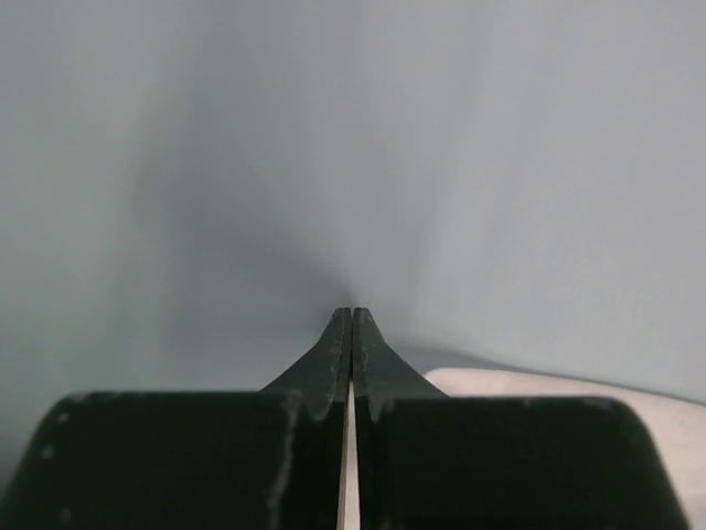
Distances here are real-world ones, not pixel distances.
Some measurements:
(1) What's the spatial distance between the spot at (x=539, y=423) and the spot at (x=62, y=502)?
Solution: 3.5 centimeters
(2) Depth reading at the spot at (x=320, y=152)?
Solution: 13.9 centimeters
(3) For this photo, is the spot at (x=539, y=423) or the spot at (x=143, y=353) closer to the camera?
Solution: the spot at (x=539, y=423)
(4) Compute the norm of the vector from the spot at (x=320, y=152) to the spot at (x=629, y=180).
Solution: 11.2 centimeters
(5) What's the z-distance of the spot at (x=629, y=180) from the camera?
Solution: 15.5 centimeters
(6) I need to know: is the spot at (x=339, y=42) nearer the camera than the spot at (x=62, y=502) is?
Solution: no
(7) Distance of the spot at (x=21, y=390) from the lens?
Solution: 13.8 centimeters
